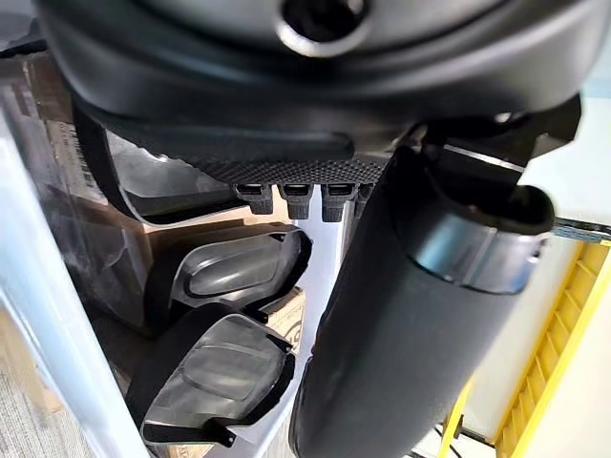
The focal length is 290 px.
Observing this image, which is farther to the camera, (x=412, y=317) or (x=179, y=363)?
(x=179, y=363)

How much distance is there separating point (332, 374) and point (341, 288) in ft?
0.077

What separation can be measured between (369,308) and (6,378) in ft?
2.399

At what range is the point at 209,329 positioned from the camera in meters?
0.294

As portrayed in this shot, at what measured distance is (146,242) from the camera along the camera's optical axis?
305 millimetres

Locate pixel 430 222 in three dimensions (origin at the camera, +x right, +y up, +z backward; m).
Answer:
(0.021, 0.004, -0.055)

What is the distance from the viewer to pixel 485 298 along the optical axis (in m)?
0.059

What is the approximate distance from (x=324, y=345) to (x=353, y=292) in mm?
21

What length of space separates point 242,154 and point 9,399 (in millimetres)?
748

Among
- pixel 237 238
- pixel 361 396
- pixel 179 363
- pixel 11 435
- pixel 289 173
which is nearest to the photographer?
pixel 361 396

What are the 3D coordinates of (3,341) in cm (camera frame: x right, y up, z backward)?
(-53.3, -16.3, -47.6)

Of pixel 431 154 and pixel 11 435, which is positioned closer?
pixel 431 154

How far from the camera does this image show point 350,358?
0.072 meters

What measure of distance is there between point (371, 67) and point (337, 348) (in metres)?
0.062

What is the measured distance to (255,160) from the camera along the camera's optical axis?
68 mm

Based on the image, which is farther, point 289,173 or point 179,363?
point 179,363

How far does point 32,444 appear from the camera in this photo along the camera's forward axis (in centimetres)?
54.7

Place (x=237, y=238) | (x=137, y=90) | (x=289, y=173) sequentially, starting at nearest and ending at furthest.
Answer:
(x=137, y=90) < (x=289, y=173) < (x=237, y=238)

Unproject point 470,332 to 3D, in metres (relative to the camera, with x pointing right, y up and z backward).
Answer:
(0.033, -0.019, -0.063)

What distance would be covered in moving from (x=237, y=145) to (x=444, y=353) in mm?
66

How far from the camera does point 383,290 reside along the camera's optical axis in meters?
0.063

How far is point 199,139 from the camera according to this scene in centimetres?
6.0

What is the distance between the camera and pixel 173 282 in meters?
0.303
